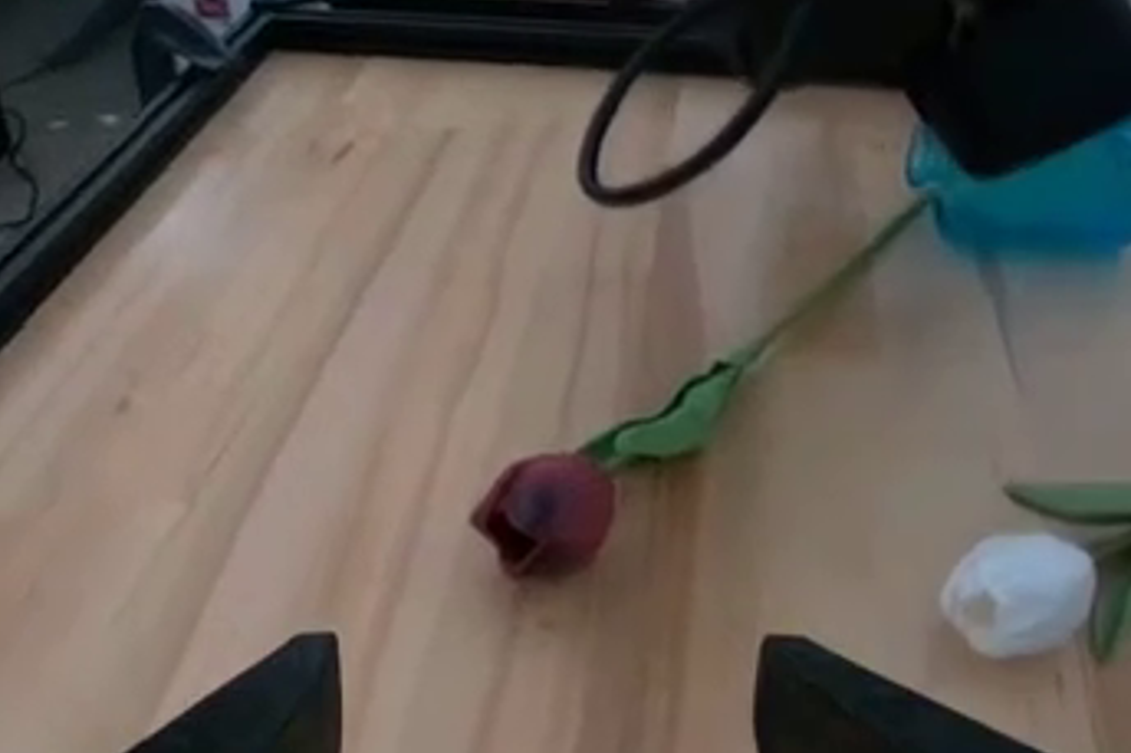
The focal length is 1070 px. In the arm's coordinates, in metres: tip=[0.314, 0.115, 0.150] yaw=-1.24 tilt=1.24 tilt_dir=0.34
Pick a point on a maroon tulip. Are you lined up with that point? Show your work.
Maroon tulip: at (540, 514)
Where the gripper would land if lowered straight down: below the image
Error right in the image ≈ 0.007 m
Error up in the image ≈ 0.163 m
Image right, in the arm's axes = (cos(yaw), sin(yaw)) = (cos(-1.24), sin(-1.24)) = (0.325, -0.946)
Image up, in the arm's axes = (-sin(yaw), cos(yaw)) = (0.946, 0.325)
Move = error right * image right + error up * image up = 0.007 * (0.325, -0.946) + 0.163 * (0.946, 0.325) = (0.156, 0.046) m
Goal = tip + move = (0.314, 0.115) + (0.156, 0.046) = (0.470, 0.161) m
Distance to move = sqrt(0.156^2 + 0.046^2) = 0.163 m
Lined up (within 0.02 m)? 0.163 >= 0.02, so no
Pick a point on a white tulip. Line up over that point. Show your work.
White tulip: at (1017, 593)
Where the gripper would land if lowered straight down: below the image
Error right in the image ≈ 0.131 m
Error up in the image ≈ 0.130 m
Image right, in the arm's axes = (cos(yaw), sin(yaw)) = (cos(-1.24), sin(-1.24)) = (0.325, -0.946)
Image up, in the arm's axes = (-sin(yaw), cos(yaw)) = (0.946, 0.325)
Move = error right * image right + error up * image up = 0.131 * (0.325, -0.946) + 0.130 * (0.946, 0.325) = (0.166, -0.082) m
Goal = tip + move = (0.314, 0.115) + (0.166, -0.082) = (0.480, 0.033) m
Distance to move = sqrt(0.166^2 + (-0.082)^2) = 0.185 m
Already lined up (within 0.02 m)? 0.185 >= 0.02, so no
